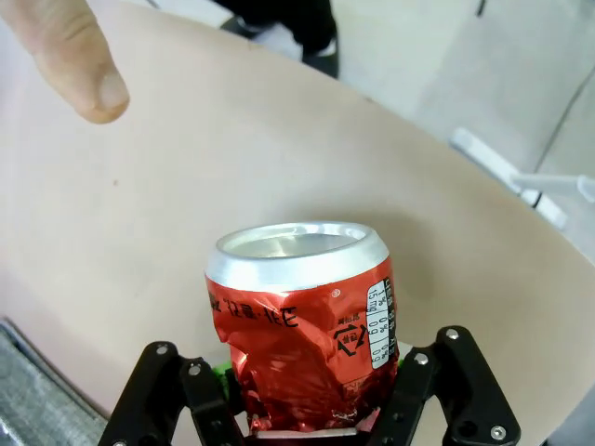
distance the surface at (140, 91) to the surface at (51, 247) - 5 in.
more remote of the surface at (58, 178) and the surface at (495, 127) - The surface at (495, 127).
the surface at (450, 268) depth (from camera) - 5 in.
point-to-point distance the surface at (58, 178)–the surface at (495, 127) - 42 in.
